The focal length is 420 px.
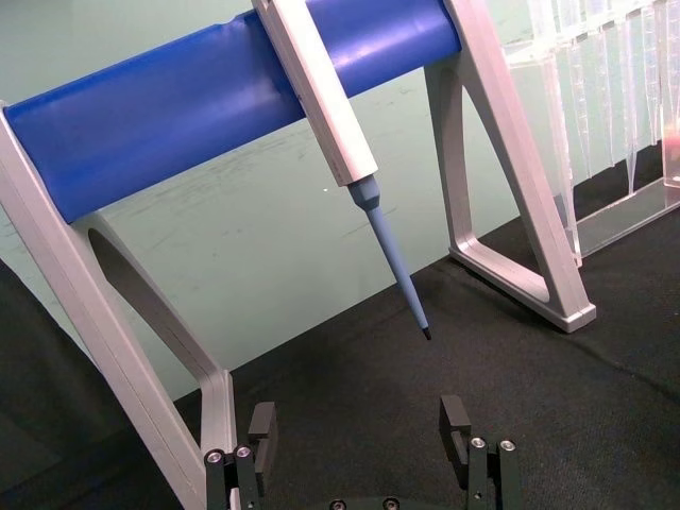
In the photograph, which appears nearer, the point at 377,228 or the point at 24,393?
the point at 377,228

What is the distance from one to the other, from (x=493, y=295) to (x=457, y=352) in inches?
2.78

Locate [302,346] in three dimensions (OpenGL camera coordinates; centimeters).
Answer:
(-3.9, -9.7, -41.3)

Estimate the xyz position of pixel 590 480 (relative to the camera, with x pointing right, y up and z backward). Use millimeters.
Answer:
(128, -119, -213)

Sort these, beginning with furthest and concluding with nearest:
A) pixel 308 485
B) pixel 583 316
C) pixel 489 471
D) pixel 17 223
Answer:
pixel 583 316 > pixel 308 485 > pixel 17 223 > pixel 489 471

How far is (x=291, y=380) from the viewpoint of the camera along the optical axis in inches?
14.62

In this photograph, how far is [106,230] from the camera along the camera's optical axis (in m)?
0.284

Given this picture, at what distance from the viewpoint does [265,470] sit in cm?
15.2

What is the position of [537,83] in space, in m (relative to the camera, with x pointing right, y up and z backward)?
(0.360, 0.304, -0.764)

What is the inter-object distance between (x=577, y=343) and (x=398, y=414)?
0.133 metres

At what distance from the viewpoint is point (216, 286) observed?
0.687 m

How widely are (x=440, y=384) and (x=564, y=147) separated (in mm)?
204

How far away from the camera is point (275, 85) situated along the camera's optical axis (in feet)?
0.803

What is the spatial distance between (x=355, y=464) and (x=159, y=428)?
124 mm

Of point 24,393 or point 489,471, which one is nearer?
point 489,471

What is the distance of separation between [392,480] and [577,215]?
33.3 cm

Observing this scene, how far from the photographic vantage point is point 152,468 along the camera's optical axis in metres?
0.343

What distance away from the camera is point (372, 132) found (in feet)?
2.236

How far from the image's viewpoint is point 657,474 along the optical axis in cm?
20.6

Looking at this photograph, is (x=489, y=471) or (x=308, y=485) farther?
(x=308, y=485)

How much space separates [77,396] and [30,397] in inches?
1.89

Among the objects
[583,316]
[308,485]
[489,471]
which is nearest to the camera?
[489,471]

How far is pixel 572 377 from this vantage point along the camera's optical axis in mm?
267
